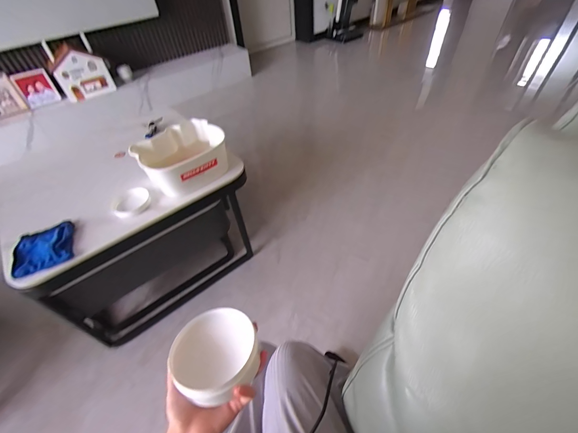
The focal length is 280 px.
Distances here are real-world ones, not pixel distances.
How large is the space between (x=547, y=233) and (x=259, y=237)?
1080mm

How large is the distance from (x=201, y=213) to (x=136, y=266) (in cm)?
26.1

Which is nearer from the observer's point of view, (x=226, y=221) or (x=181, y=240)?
(x=181, y=240)

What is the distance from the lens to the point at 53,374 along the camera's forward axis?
3.031 feet

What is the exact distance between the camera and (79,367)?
92.4cm

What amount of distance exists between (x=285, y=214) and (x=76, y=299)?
0.834 meters

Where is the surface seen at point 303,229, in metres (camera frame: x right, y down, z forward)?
(0.065, 0.060, 1.268)

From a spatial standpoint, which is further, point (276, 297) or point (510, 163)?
point (276, 297)

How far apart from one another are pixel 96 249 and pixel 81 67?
199.0 cm

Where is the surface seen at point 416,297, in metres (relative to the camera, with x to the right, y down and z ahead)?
(0.151, 0.096, 0.332)

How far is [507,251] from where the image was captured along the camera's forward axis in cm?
25.5

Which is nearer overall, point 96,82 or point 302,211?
point 302,211

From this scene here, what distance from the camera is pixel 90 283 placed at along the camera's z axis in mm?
817

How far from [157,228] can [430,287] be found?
776 millimetres

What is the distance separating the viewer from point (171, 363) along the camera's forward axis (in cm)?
33.6

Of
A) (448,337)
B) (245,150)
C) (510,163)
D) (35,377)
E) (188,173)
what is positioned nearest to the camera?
(510,163)

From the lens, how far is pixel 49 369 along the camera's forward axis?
3.098ft

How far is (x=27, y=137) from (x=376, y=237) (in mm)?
2290

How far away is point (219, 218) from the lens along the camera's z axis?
1.039 meters

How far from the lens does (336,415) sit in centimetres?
43.8

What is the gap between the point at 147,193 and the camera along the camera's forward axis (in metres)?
0.875

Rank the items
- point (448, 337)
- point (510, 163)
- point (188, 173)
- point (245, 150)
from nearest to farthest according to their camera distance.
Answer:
1. point (510, 163)
2. point (448, 337)
3. point (188, 173)
4. point (245, 150)

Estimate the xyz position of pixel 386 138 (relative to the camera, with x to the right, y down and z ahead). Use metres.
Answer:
(0.614, -0.493, 1.792)
